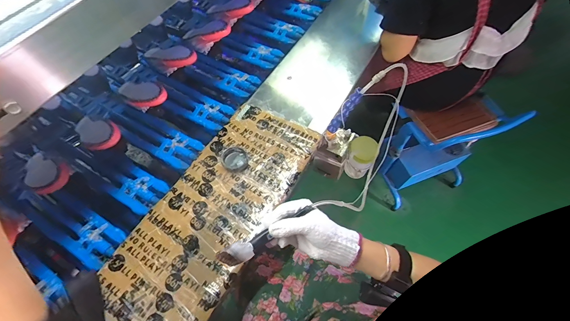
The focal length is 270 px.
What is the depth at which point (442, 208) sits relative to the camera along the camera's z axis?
54.39 inches

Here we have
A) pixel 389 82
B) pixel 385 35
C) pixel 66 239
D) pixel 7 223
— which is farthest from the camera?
pixel 389 82

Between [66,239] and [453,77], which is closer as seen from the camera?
[66,239]

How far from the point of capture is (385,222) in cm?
131.7

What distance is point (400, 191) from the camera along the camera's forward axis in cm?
125.8

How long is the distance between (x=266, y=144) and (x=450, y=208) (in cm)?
118.9

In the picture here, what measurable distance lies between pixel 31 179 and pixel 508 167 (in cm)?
176.3

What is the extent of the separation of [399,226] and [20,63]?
1.51 meters

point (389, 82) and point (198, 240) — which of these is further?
point (389, 82)

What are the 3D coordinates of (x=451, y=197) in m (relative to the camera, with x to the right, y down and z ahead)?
(0.854, 0.188, 1.377)

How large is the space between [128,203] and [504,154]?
151.8 centimetres

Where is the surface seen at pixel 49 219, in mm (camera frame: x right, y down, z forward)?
(-561, 141, 639)

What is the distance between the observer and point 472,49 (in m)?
0.77

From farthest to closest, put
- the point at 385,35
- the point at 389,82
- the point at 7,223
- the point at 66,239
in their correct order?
1. the point at 389,82
2. the point at 385,35
3. the point at 66,239
4. the point at 7,223

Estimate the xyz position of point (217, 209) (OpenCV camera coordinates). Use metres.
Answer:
(-0.151, 0.108, 0.599)

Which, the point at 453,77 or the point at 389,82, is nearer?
the point at 453,77

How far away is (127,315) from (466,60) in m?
1.06

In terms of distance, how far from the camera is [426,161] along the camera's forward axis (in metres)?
1.17

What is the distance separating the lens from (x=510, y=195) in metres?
1.37

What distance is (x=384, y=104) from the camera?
64.8 cm

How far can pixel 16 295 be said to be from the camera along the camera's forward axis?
0.783 ft

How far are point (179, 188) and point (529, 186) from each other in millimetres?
1630

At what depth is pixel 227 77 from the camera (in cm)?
83.1
